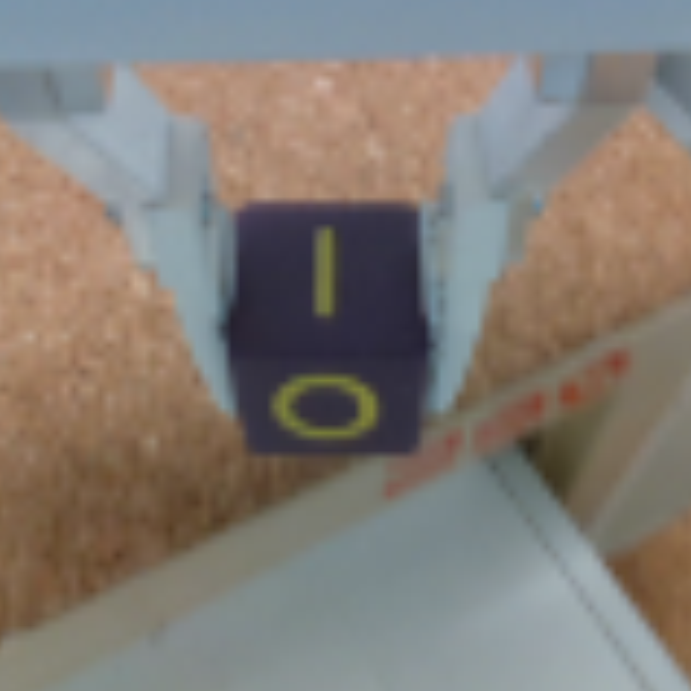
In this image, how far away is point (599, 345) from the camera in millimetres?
239

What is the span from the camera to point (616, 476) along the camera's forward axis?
1.220ft

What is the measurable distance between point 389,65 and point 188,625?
0.196 meters

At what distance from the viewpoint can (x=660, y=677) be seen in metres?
0.300

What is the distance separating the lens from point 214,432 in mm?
227

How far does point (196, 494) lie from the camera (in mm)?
219

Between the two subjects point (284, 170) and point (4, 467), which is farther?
point (284, 170)

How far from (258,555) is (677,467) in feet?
0.794

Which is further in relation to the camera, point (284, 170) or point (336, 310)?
point (284, 170)

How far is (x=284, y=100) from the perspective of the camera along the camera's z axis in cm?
28.4

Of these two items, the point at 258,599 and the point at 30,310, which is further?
the point at 258,599

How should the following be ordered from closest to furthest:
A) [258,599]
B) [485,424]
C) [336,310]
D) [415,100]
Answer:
[336,310]
[485,424]
[415,100]
[258,599]

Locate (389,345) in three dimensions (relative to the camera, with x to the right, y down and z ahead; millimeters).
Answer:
(8, 0, 167)

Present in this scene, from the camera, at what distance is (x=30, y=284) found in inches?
9.83

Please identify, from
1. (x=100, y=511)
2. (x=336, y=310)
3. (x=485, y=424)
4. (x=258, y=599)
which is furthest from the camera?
(x=258, y=599)

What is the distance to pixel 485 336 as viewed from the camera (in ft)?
0.787

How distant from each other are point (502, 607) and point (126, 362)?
16.0 cm

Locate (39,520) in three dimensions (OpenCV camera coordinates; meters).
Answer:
(-0.071, 0.041, 0.216)

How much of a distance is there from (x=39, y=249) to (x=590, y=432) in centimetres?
19.0

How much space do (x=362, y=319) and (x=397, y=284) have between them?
10 mm

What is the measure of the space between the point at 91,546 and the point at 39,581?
13 millimetres

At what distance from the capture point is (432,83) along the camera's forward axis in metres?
0.286

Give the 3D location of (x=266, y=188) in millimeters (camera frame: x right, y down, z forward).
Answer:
(-23, -46, 266)
